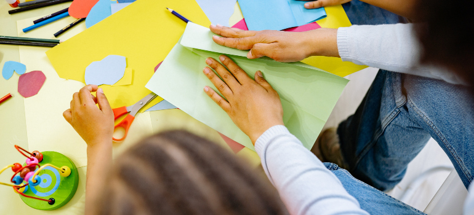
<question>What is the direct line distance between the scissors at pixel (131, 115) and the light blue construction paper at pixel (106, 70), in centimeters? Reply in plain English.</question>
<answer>Measured point to point, the scissors at pixel (131, 115) and the light blue construction paper at pixel (106, 70) are 8.9 cm apart.</answer>
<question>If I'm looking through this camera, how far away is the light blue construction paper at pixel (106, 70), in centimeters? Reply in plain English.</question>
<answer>The light blue construction paper at pixel (106, 70) sits 50.9 cm from the camera.</answer>
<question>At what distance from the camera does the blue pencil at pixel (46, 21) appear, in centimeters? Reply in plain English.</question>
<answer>In this image, the depth of the blue pencil at pixel (46, 21) is roughly 53.4 cm.</answer>
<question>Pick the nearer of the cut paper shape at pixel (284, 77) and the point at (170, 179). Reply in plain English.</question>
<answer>Looking at the cut paper shape at pixel (284, 77) and the point at (170, 179), what sits nearer the lens is the point at (170, 179).</answer>
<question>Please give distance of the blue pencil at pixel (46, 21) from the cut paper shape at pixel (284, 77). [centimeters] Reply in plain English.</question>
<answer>The real-world distance between the blue pencil at pixel (46, 21) and the cut paper shape at pixel (284, 77) is approximately 42.4 cm.</answer>
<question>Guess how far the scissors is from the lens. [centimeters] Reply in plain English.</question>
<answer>Along the camera's viewing axis, the scissors are 49.2 cm out.</answer>
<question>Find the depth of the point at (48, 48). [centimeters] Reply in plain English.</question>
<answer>By my estimate, the point at (48, 48) is 52.7 cm from the camera.</answer>
